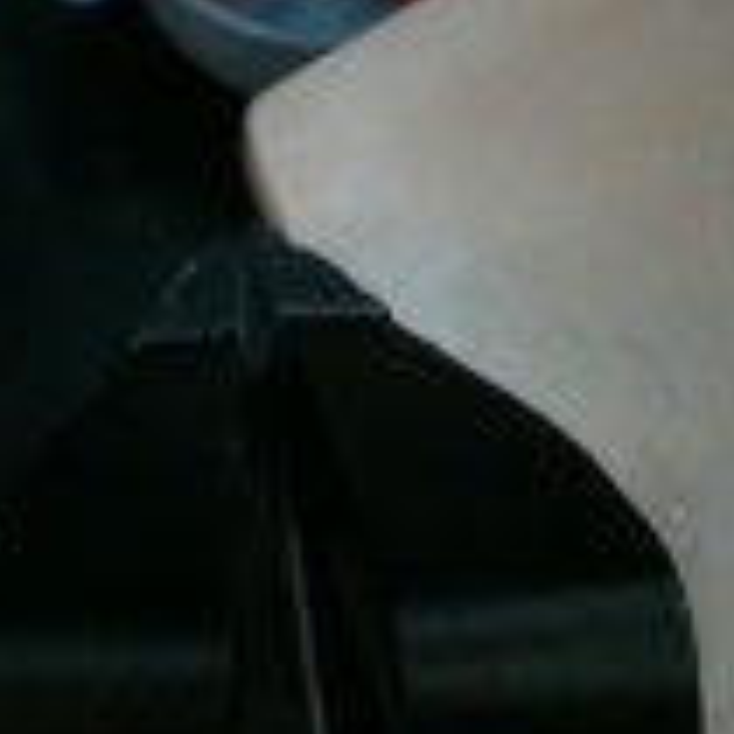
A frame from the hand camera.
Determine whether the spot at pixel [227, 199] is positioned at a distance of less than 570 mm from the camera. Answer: Yes
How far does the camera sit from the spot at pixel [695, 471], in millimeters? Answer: 156 mm
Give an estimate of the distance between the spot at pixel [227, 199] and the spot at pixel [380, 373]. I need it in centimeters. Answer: 19.0 cm
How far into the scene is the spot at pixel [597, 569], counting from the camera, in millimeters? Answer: 80 mm
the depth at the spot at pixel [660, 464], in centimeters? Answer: 15.6 cm
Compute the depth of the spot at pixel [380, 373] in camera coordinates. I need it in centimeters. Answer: 10.6 cm
